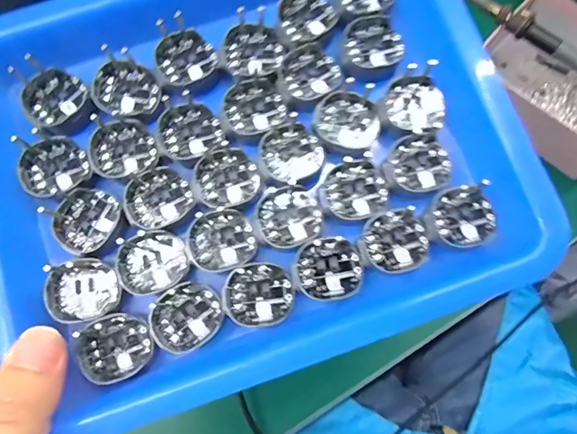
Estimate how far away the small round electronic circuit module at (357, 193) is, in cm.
17.4
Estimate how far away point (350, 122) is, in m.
0.172
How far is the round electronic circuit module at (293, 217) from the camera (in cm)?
17.2
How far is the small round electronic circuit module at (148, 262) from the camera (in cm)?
16.9
